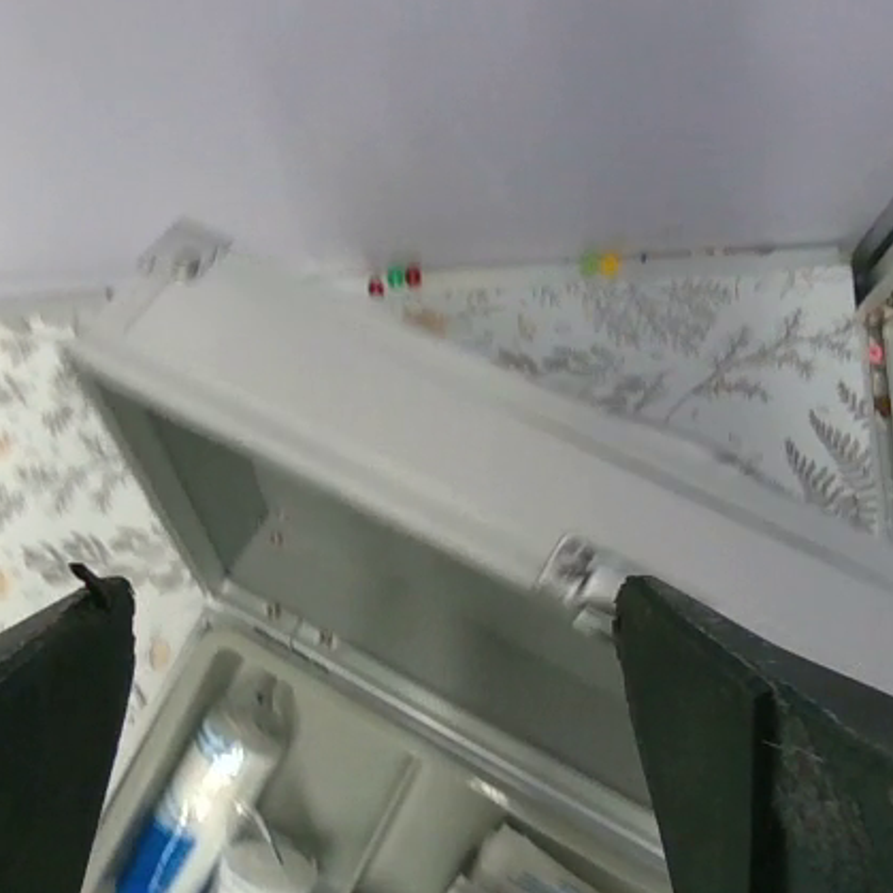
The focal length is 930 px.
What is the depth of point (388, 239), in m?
0.454
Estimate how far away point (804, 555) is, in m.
0.171
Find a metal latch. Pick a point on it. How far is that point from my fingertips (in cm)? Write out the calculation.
Where the fingertips would meet: at (374, 599), depth ≈ 14.9 cm
Metal latch: at (587, 572), depth ≈ 16.5 cm
Ahead = object depth − fingertip depth = 16.5 − 14.9 = 1.6 cm
Right of the fingertips ≈ 3.8 cm
Down from the fingertips ≈ -0.3 cm
Distance = √(ahead² + right² + down²) = √(1.6² + 3.8² + (-0.3)²) = 4.1 cm
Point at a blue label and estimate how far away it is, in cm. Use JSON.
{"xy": [160, 853], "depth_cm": 32.3}
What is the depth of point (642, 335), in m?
0.453
